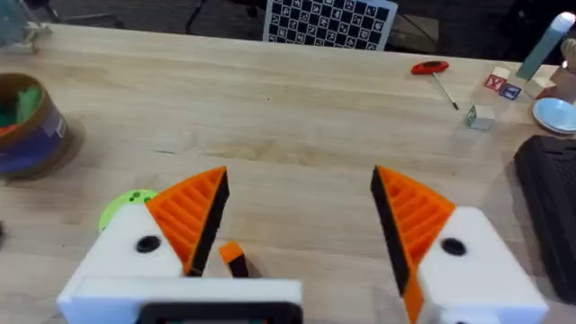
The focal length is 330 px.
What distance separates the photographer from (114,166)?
0.515m

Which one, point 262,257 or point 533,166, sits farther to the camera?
point 533,166

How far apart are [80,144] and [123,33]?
0.312m

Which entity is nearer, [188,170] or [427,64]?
[188,170]

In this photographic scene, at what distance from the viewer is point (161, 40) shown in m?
0.710

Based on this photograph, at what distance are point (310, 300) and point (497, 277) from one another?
30.0cm

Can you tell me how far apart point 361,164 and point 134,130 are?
15.12 inches

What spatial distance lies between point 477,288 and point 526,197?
44.9 centimetres

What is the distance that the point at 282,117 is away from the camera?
58.6 cm

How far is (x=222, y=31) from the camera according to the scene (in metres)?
2.245

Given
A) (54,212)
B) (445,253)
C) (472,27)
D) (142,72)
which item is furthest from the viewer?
(472,27)

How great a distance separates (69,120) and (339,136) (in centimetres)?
46.8

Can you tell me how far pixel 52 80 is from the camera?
63.0 cm

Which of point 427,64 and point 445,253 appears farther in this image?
point 427,64

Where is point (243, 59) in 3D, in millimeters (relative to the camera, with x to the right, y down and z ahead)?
(-100, -201, 679)

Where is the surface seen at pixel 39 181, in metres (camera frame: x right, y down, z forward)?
(-0.381, 0.036, 0.496)

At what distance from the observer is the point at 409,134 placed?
1.867 ft

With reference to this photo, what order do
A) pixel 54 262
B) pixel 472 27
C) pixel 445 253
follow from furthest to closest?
1. pixel 472 27
2. pixel 54 262
3. pixel 445 253

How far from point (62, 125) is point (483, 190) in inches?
25.88

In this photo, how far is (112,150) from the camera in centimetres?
53.4

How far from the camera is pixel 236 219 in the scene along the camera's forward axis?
0.467m

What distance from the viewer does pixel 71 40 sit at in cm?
70.5

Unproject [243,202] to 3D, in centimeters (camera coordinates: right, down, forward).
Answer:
(-7.1, 6.6, 48.4)
